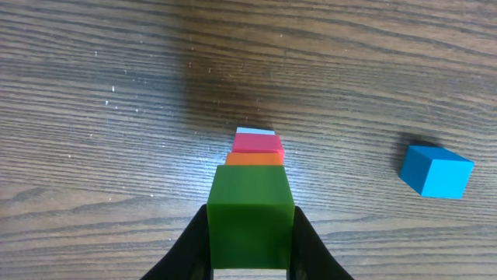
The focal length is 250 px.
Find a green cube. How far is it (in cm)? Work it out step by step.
Pixel: (251, 206)
Edges: (208, 217), (293, 217)
Span in the image = 293 - 208 = 85 px
Real span: about 2.8 cm
Distance from the camera = focal length * real span / span in the image = 250 * 2.8 / 85 = 8.2 cm
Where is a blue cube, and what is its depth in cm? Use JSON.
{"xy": [436, 172], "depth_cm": 15.6}
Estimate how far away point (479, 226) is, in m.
0.199
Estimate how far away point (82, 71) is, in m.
0.165
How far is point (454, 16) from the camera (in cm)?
15.2
